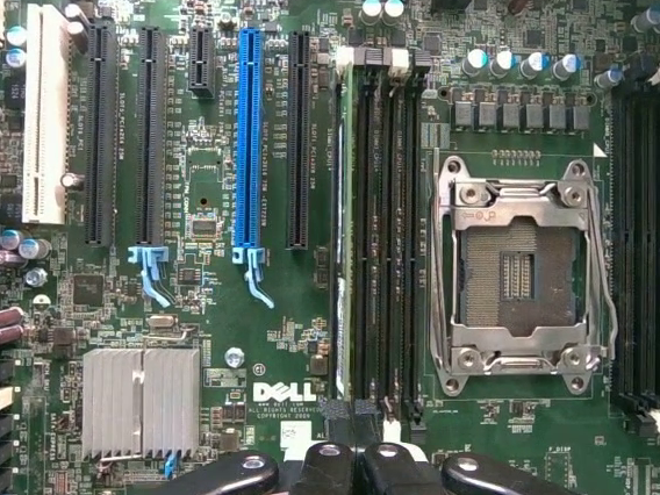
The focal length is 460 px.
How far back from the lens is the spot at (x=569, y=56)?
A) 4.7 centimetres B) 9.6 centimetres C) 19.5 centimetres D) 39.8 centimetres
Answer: C)
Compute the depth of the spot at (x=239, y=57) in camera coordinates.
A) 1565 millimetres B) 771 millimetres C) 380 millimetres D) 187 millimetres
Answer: D)
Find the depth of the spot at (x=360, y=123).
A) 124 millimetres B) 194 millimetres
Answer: B)
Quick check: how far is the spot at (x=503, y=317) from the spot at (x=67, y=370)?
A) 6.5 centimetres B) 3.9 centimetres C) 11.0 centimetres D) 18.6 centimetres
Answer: D)
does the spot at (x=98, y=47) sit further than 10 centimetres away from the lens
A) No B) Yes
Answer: B)
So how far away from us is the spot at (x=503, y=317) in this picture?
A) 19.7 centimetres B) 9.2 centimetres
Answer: A)
